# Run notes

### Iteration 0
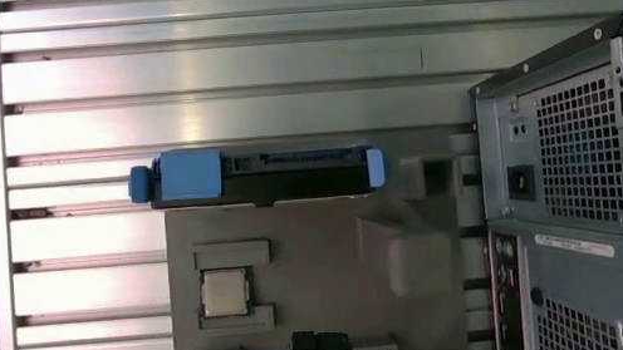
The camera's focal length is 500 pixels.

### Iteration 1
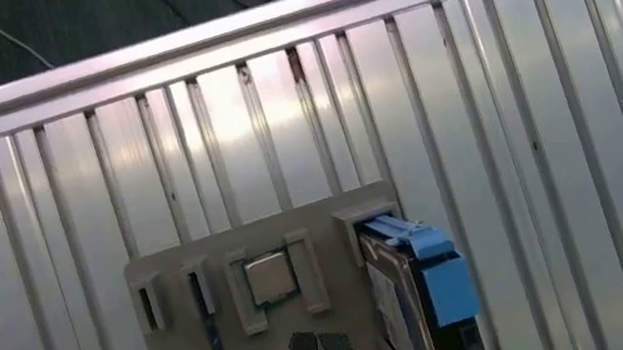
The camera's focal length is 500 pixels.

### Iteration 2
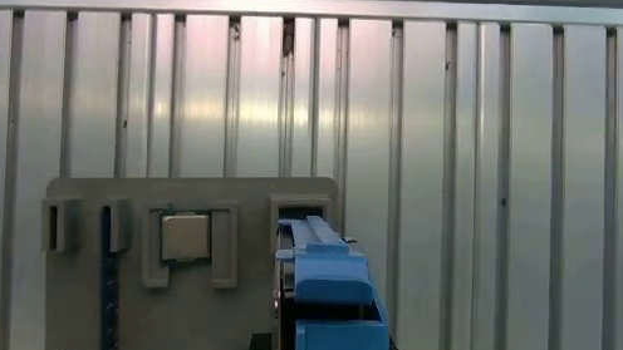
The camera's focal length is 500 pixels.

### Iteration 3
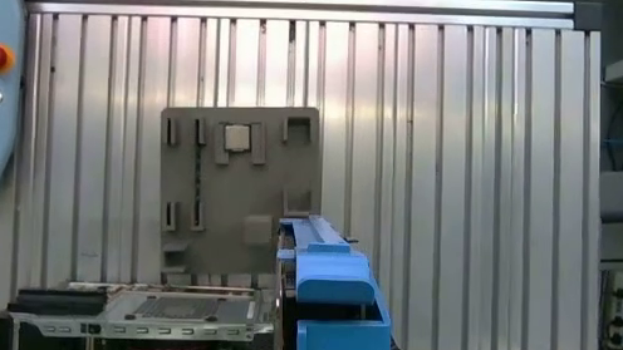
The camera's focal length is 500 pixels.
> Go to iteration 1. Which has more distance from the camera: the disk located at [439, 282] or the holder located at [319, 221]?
The holder.
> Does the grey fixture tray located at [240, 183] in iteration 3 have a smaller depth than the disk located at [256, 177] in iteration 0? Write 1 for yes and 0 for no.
0
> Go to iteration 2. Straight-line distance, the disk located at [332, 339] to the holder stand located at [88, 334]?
Roughly 293 mm.
